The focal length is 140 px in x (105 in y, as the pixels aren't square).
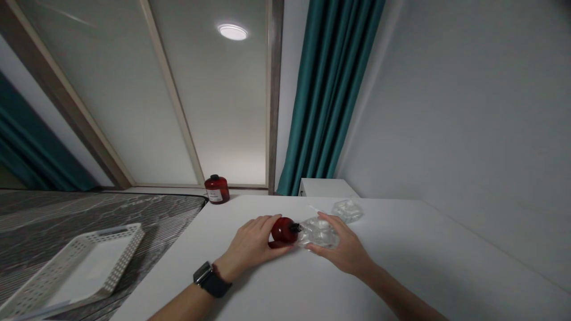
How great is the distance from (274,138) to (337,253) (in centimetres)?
113.3

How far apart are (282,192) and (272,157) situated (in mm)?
537

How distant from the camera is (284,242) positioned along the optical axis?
0.978ft

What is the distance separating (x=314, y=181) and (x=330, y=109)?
74.6 cm

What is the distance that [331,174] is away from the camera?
135.6 centimetres

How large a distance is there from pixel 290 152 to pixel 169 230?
97.1cm

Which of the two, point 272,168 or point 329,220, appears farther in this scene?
point 272,168

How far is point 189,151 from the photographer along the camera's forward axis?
4.998 ft

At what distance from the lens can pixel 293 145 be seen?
1.17 m

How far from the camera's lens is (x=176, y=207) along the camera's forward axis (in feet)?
2.50

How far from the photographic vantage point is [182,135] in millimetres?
1370

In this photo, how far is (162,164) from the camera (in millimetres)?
1609

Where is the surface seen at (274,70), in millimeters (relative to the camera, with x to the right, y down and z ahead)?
(-75, -843, 964)

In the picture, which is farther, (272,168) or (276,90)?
(272,168)

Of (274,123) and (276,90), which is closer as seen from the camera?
(276,90)

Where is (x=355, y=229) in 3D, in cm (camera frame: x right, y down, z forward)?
(23.8, 29.9, 47.1)

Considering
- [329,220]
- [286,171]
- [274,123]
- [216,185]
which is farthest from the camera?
[286,171]

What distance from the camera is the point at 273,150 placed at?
1328mm

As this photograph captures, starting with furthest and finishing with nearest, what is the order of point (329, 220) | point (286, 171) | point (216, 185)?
point (286, 171) > point (216, 185) > point (329, 220)

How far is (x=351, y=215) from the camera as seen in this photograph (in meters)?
0.48

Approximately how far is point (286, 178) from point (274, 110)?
0.81 meters

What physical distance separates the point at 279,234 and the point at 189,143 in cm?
157.9

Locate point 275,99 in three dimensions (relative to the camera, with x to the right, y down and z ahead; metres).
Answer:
(-0.071, -0.644, 1.073)
